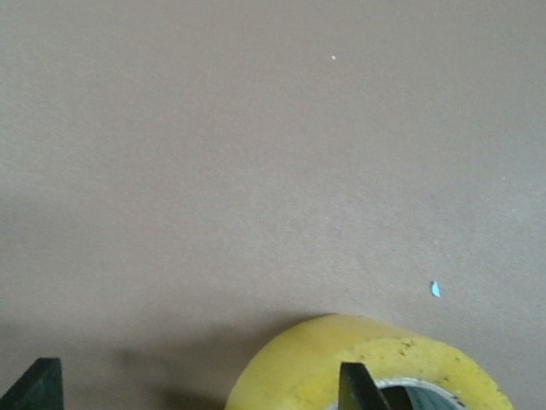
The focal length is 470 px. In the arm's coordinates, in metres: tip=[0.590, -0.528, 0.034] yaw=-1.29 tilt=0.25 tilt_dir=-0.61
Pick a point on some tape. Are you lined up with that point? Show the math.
Tape: pixel (280, 405)
Where the gripper would land: (190, 361)
Offset right in the picture ≈ 0.026 m
Offset up in the picture ≈ -0.005 m
Picture right, in the arm's axes = (cos(yaw), sin(yaw)) = (cos(-1.29), sin(-1.29)) = (0.277, -0.961)
Picture up, in the arm's axes = (-sin(yaw), cos(yaw)) = (0.961, 0.277)
Move = offset right × picture right + offset up × picture up = 0.026 × (0.277, -0.961) + (-0.005) × (0.961, 0.277) = (0.002, -0.026) m
Goal = tip + move = (0.590, -0.528) + (0.002, -0.026) = (0.592, -0.554) m
Length of the move = √(0.002² + (-0.026)²) = 0.026 m
Lined up (within 0.02 m)? 0.026 ≥ 0.02, so no
